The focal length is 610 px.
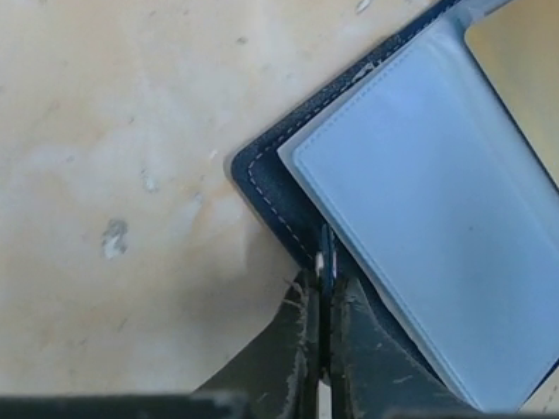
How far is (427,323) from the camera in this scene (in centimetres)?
15.3

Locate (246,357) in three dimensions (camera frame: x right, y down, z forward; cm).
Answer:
(-0.5, 2.3, 9.5)

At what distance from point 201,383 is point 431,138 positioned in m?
0.082

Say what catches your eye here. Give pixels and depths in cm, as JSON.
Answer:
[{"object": "card holder", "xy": [424, 210], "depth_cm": 15.3}]

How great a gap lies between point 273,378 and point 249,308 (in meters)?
0.059

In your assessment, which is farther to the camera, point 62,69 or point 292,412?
point 62,69

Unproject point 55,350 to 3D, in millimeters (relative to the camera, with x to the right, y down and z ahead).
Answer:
(-47, 30, 133)

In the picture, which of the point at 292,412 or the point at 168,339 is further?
the point at 168,339

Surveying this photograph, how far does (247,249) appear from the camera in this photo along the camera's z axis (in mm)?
143

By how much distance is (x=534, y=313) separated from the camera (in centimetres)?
16.3

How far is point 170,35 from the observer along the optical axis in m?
0.137

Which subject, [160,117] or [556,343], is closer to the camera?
[160,117]

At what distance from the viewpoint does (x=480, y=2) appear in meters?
0.154

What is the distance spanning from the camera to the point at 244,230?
0.469ft

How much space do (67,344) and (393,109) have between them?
9.3cm

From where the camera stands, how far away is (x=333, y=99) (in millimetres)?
148

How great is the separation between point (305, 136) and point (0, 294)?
0.074 metres

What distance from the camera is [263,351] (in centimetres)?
9.7
